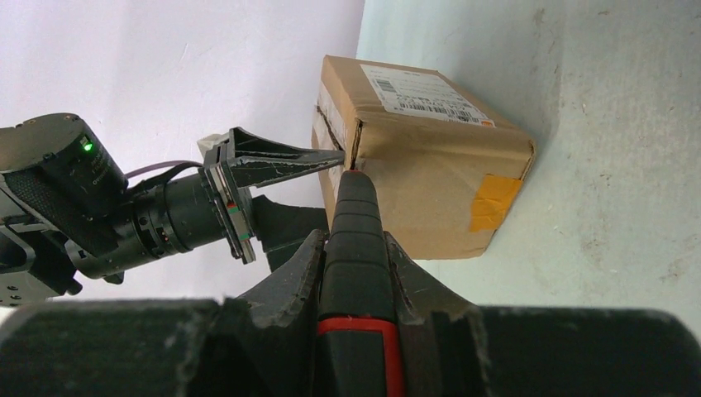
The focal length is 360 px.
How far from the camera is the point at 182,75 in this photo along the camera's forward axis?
0.69m

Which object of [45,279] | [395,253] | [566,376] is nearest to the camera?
[566,376]

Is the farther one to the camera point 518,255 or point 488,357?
point 518,255

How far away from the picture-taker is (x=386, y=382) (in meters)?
0.07

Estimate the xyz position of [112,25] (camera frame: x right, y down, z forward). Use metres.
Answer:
(-0.451, -0.324, 0.656)

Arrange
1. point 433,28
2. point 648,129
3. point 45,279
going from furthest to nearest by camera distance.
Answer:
point 433,28 > point 45,279 > point 648,129

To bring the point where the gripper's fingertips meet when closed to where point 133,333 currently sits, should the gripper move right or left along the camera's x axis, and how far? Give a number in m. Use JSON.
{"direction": "left", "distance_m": 0.020}

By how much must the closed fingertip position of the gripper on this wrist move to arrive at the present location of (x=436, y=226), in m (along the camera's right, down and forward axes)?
(0.057, 0.001, 0.092)

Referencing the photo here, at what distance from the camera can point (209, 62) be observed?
2.330 feet

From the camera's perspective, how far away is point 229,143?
270 mm

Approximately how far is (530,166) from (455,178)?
0.05 m

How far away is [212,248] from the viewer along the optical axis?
0.72m

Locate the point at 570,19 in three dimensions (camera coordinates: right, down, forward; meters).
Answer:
(0.140, -0.116, 0.227)

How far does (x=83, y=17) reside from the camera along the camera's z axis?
0.64 meters

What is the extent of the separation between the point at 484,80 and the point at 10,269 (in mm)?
377

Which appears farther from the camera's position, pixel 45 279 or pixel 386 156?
pixel 45 279

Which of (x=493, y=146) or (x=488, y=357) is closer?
(x=488, y=357)

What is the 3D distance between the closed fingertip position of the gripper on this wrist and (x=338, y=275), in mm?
54

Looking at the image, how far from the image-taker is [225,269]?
0.73 meters

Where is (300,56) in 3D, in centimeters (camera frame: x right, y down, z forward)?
(-11.5, -30.8, 76.9)

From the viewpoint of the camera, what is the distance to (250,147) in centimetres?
28.5

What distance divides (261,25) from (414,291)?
790 millimetres

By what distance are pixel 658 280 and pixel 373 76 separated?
222 mm

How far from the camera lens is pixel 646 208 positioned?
0.547 feet

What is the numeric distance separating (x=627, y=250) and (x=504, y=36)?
0.642 feet

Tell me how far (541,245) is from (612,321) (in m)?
0.21

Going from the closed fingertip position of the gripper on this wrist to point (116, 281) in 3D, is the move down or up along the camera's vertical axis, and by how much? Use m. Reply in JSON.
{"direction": "down", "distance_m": 0.050}
